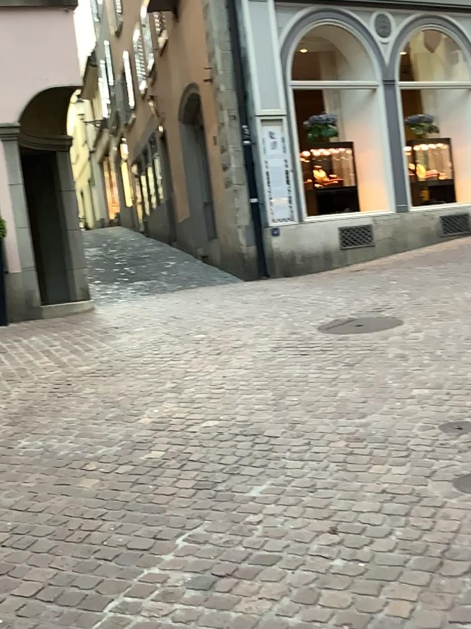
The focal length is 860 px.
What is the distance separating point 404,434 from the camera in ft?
13.9

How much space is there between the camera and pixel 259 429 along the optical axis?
4.57m

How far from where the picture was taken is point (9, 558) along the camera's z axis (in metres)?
3.25

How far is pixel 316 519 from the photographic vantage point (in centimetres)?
333

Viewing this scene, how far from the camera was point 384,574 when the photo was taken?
279cm

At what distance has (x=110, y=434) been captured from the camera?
4.77m

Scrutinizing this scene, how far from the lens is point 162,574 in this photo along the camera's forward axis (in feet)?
9.79
